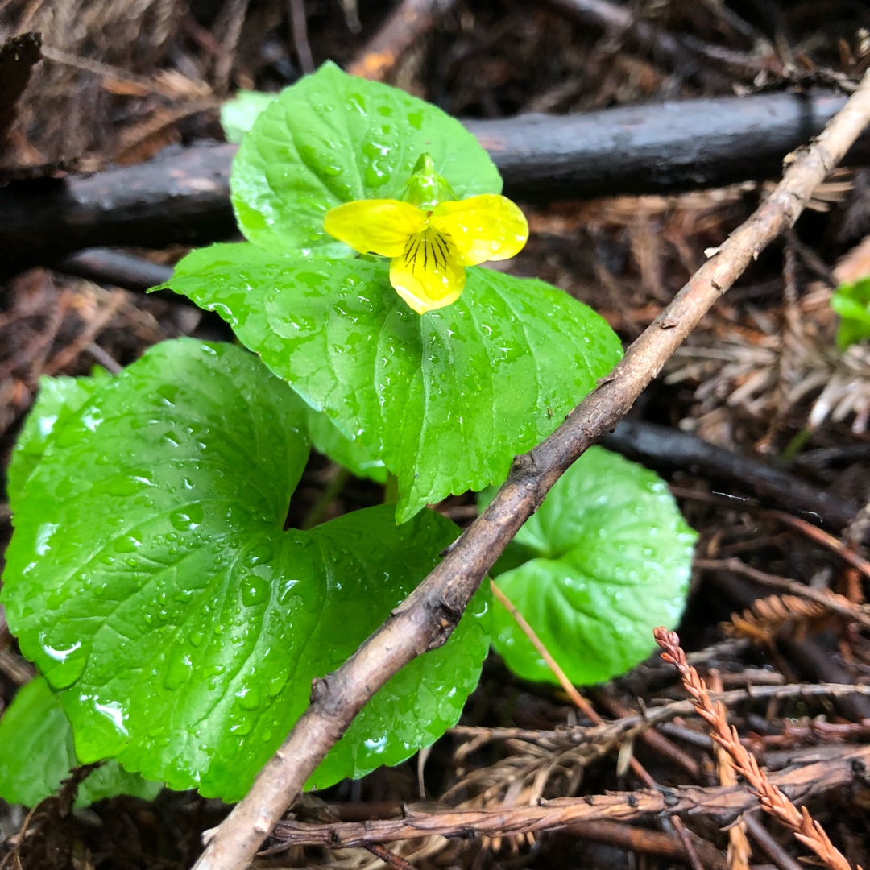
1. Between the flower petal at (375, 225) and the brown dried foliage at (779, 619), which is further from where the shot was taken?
The brown dried foliage.
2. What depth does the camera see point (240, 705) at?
116 mm.
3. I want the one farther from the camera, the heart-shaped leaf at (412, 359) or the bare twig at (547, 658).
The bare twig.
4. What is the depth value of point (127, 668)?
118 mm.
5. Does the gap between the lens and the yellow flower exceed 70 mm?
Yes.
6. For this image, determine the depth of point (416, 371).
117 mm.
